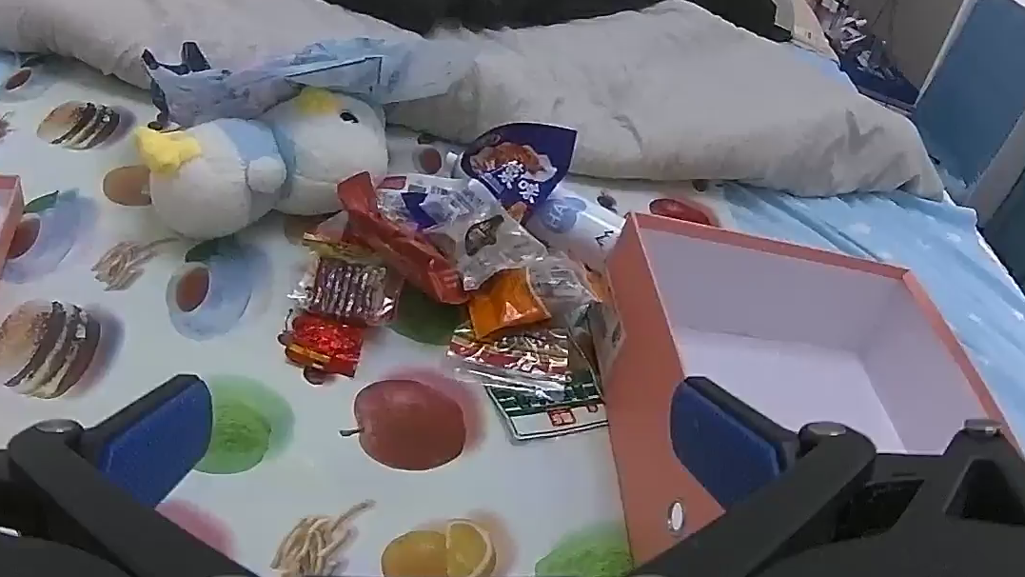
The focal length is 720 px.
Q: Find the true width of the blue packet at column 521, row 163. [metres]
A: roughly 0.080m
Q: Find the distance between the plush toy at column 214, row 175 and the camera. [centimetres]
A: roughly 55.6cm
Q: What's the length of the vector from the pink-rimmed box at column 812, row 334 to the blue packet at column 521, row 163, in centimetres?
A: roughly 35.8cm
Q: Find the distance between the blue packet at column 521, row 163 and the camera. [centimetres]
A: roughly 67.9cm
